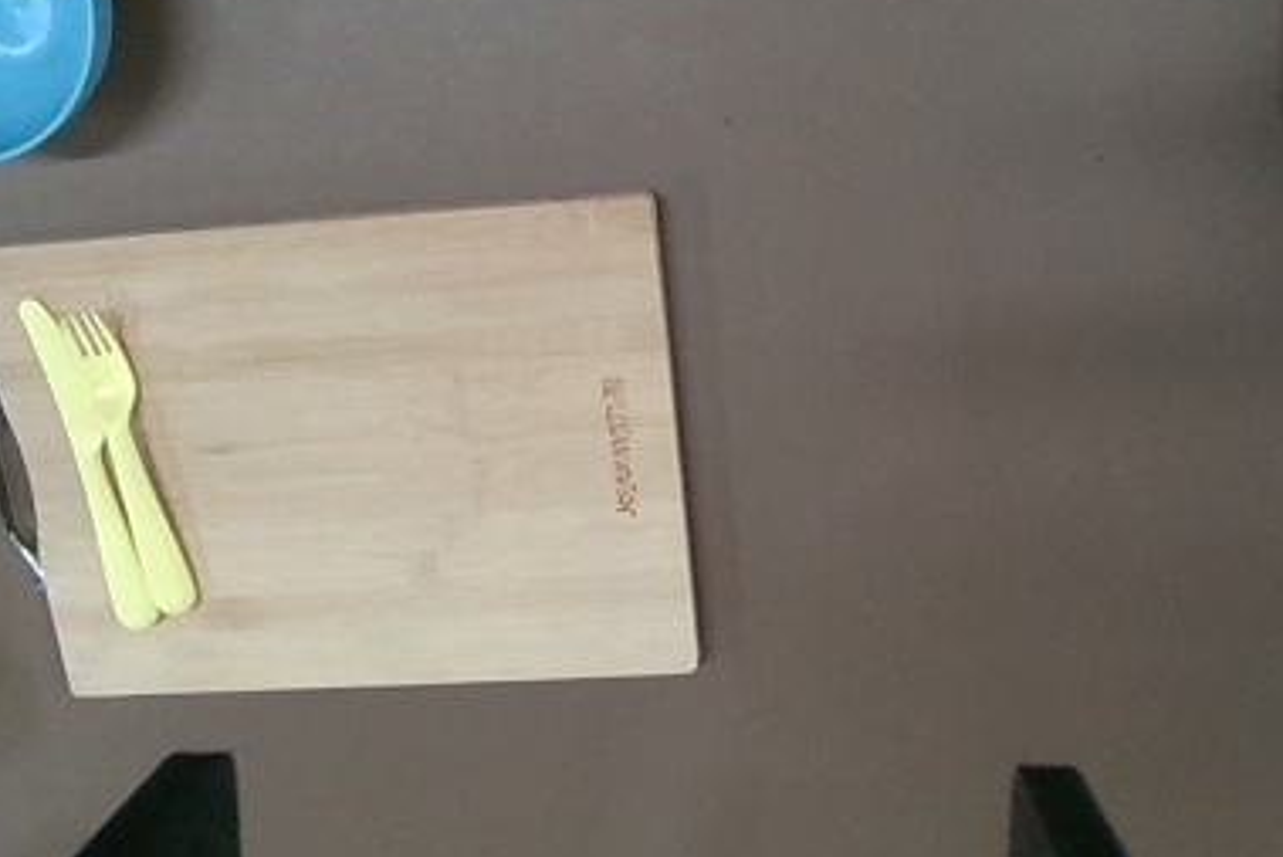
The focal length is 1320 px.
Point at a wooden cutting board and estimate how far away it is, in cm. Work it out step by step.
Location: (407, 421)
Opposite edges: (31, 484), (676, 432)
Span in the image = √((676 − 31)² + (484 − 432)²) = 647 px
Physical span ≈ 32.5 cm
Depth = focal length × physical span ÷ span in the image = 1320 × 32.5 ÷ 647 = 66.3 cm
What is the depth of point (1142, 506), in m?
0.629
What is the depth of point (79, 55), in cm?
58.5
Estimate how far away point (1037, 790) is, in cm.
14.3
